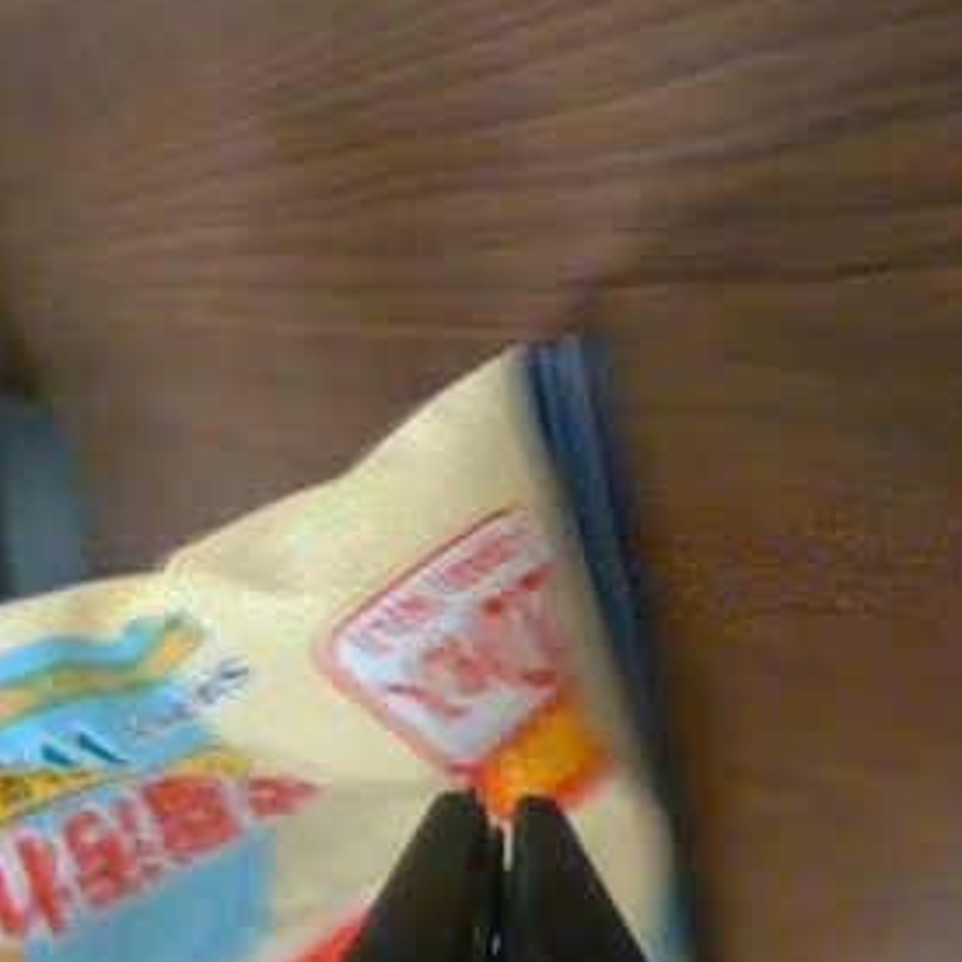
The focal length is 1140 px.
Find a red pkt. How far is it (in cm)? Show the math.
Position in the image: (449, 652)
Edge pixels: (377, 716), (551, 586)
Span in the image = sqrt((551 - 377)^2 + (716 - 586)^2) = 217 px
Actual span: about 3.0 cm
Depth = focal length * actual span / span in the image = 1140 * 3.0 / 217 = 15.8 cm
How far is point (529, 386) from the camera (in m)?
0.163
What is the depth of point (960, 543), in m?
0.118
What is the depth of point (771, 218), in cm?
13.1
